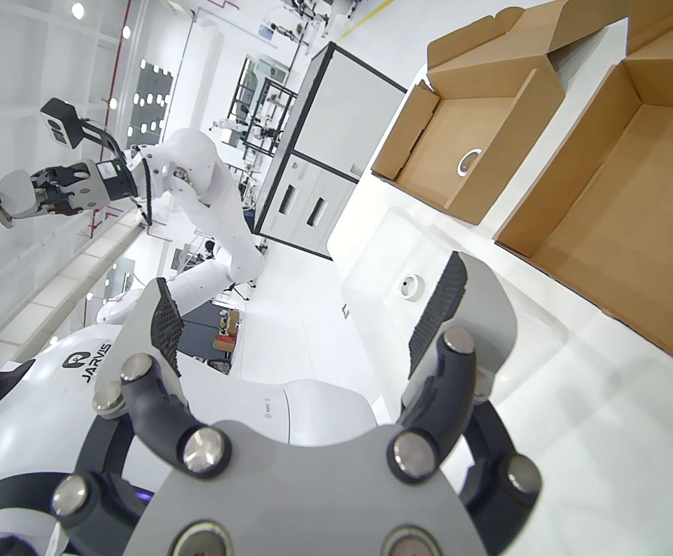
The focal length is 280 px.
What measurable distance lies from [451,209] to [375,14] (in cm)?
480.7

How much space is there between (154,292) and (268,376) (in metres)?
3.681

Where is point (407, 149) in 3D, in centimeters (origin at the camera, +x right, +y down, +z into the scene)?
(16.2, -30.3, 65.0)

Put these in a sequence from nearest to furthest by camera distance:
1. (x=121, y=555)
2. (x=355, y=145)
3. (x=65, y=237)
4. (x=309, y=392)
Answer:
(x=121, y=555) < (x=309, y=392) < (x=355, y=145) < (x=65, y=237)

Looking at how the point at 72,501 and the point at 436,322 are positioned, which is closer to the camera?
the point at 72,501

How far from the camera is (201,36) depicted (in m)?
4.561

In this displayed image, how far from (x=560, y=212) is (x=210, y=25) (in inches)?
264.11

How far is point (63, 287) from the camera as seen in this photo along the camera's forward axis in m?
4.273

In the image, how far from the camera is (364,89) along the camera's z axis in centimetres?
96.9

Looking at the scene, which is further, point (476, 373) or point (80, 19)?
point (80, 19)

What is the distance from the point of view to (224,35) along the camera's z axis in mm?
4627

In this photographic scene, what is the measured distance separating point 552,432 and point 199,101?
6.720 metres

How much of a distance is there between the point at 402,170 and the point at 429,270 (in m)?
0.298

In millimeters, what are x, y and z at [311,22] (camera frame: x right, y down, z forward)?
(-444, -4499, 4470)

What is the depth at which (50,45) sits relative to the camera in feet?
9.250

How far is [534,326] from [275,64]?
21.128 feet

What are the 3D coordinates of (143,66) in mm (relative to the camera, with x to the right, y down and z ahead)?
(-3644, -4001, 4566)

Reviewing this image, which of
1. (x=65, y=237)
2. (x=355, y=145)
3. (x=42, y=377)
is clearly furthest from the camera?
(x=65, y=237)

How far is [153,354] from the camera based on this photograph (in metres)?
0.077

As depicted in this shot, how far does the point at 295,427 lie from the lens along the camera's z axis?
47.0cm

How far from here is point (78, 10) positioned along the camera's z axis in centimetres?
296.7

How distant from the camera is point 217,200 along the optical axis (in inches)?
18.95

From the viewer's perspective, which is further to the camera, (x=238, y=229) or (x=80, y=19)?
(x=80, y=19)
